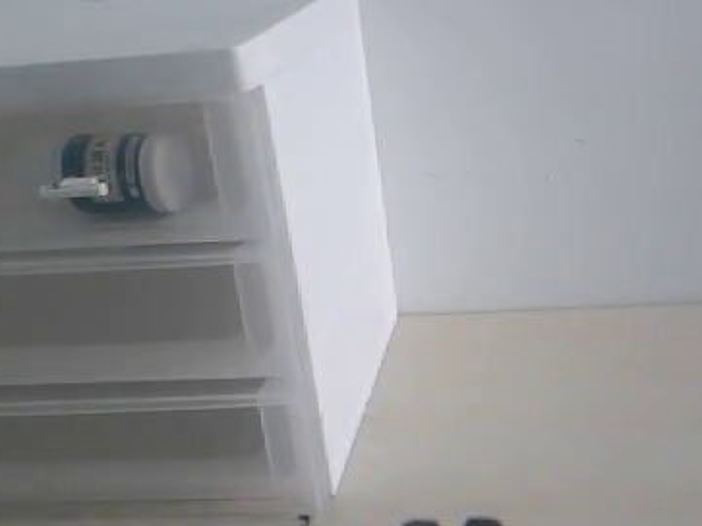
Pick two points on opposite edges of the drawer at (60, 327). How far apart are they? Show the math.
Real span ~ 5.7 cm
Opposite edges: (57, 276), (64, 384)
Apparent span = sqrt((64 - 57)**2 + (384 - 276)**2) = 108 px
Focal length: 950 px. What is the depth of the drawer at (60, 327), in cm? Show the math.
Distance = focal length * real span / apparent span = 950 * 5.7 / 108 = 50.1 cm
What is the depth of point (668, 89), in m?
0.624
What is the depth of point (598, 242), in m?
0.677
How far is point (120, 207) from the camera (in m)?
0.447
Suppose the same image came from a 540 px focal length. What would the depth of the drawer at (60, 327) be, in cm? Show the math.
Distance = focal length * real span / apparent span = 540 * 5.7 / 108 = 28.5 cm
